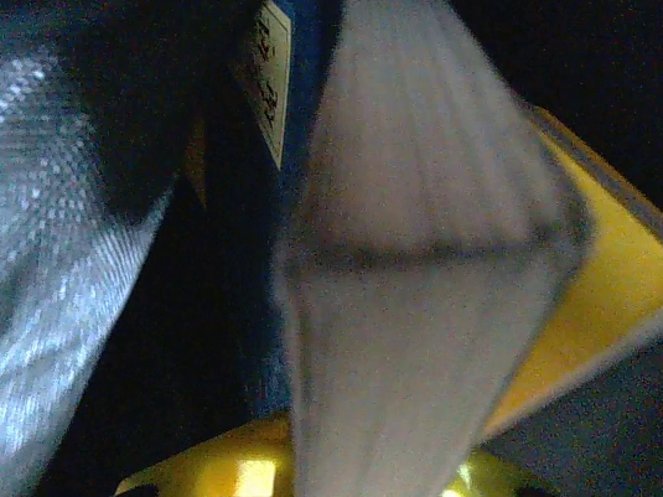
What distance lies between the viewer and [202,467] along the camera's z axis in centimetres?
6.8

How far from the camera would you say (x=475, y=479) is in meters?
0.065

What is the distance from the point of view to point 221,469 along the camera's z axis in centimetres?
6.9

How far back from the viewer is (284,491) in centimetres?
6.5

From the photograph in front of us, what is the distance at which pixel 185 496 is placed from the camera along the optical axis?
0.061 m
